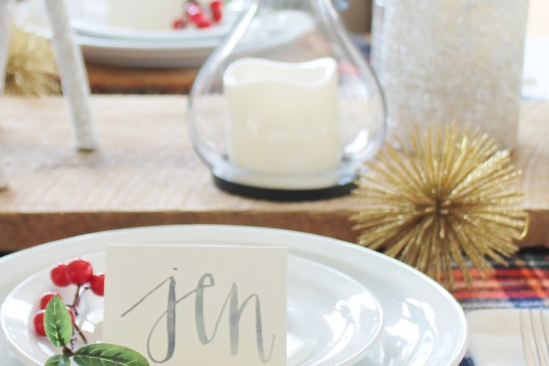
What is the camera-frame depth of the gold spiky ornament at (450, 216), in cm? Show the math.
Opposite edges: (351, 216), (529, 216)
Actual size parallel to the image plane: about 12.3 cm
Apparent size = 529 - 351 = 178 px
Focal length: about 1150 px
Depth = focal length * actual size / apparent size = 1150 * 12.3 / 178 = 79.5 cm
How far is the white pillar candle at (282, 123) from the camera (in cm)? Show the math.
Opposite edges: (224, 116), (340, 116)
Actual size parallel to the image plane: about 9.1 cm
Apparent size = 340 - 224 = 116 px
Depth = focal length * actual size / apparent size = 1150 * 9.1 / 116 = 90.2 cm
